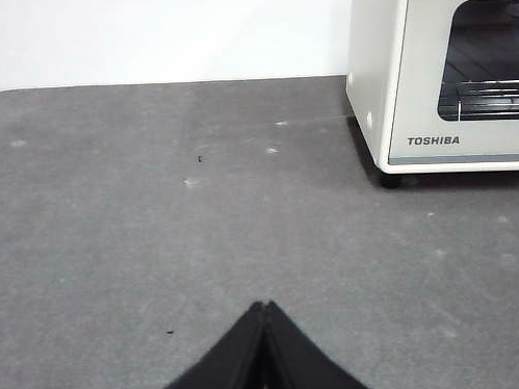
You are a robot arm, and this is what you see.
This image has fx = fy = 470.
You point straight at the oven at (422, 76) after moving 5 inches to the right and 2 inches up.
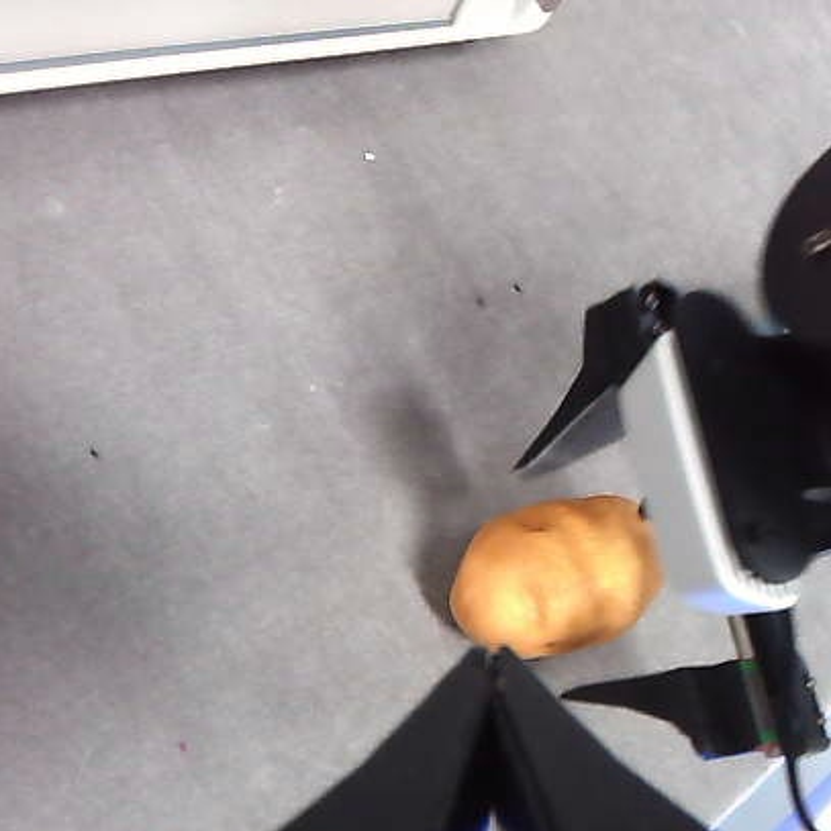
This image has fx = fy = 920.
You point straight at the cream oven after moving 6 inches to the left and 4 inches up.
